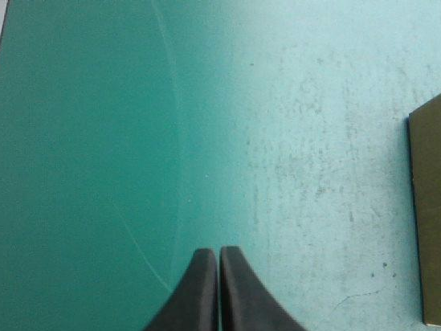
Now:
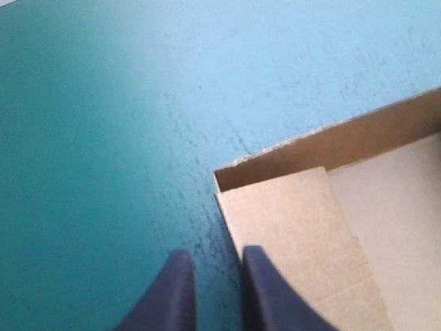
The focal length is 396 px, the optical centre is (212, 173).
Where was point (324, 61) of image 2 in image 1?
out of view
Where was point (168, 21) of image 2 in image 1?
out of view
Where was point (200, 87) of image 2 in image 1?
out of view
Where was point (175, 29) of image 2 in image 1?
out of view
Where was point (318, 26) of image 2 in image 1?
out of view
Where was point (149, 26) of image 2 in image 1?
out of view
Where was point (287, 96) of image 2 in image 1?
out of view
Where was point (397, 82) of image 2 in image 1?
out of view
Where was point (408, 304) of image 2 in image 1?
out of view
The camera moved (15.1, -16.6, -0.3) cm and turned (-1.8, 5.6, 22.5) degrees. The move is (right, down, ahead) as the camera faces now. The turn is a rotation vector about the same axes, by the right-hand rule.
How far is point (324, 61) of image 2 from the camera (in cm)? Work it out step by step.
Same point in image 1: out of view, so can't triangulate
Depth ~ 41.0 cm
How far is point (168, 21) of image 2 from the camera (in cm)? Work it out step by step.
Same point in image 1: out of view, so can't triangulate
Depth ~ 42.9 cm
